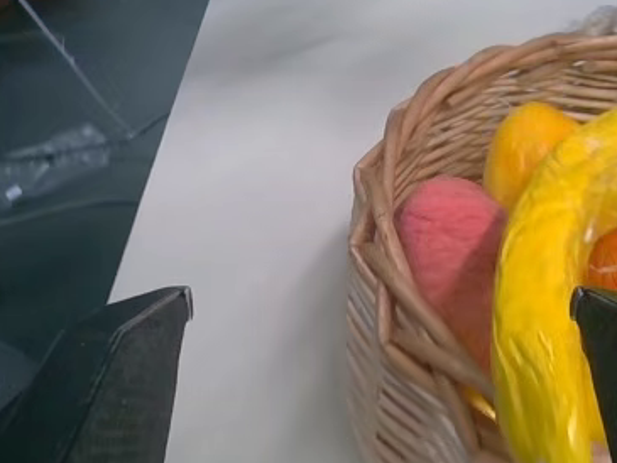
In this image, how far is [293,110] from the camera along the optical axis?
1.321ft

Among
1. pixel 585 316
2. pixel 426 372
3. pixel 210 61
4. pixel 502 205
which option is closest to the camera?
pixel 585 316

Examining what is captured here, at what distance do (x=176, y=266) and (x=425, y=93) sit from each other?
143 mm

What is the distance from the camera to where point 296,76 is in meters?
0.427

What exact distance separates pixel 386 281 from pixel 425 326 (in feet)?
0.057

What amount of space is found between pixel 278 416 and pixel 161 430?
0.168m

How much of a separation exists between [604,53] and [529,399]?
178 mm

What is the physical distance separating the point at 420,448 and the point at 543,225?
0.211 feet

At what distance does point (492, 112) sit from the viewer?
0.839 ft

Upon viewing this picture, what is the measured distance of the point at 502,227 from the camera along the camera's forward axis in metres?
0.196

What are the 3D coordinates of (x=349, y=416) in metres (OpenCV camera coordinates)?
(0.015, 0.069, 0.246)

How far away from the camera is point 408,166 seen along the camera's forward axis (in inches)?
8.76

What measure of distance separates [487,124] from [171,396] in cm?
19.6

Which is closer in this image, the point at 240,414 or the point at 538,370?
the point at 538,370

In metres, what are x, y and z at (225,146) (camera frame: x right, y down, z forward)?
(-0.046, -0.047, 0.374)

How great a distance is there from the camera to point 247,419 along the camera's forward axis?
0.250m

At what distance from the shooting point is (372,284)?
17.1 cm

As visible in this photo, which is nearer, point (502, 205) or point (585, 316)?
point (585, 316)

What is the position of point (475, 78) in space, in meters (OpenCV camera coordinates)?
(0.061, -0.056, 0.241)

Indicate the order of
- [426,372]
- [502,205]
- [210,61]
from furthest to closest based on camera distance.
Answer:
[210,61]
[502,205]
[426,372]

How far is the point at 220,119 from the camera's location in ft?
1.285

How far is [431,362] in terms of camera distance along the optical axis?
15.1cm

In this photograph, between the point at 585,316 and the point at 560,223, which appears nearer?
the point at 585,316
